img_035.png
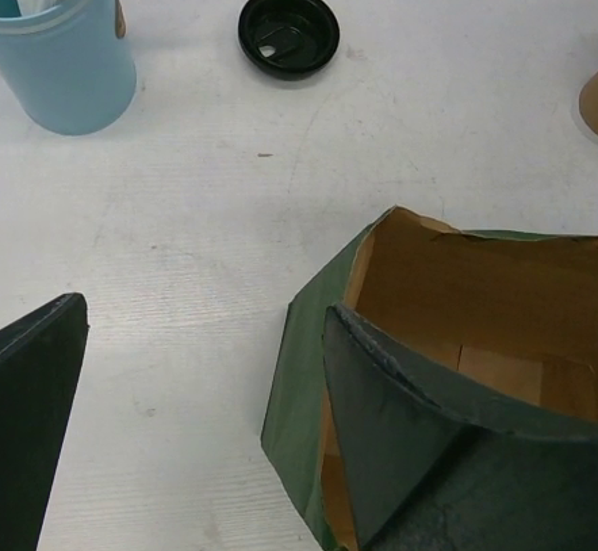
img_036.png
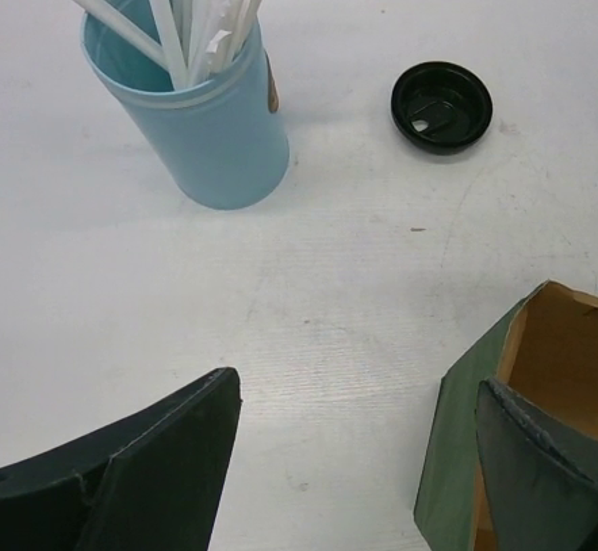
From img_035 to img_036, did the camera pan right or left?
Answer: left
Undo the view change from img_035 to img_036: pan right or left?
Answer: right
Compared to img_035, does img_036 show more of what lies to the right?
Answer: no
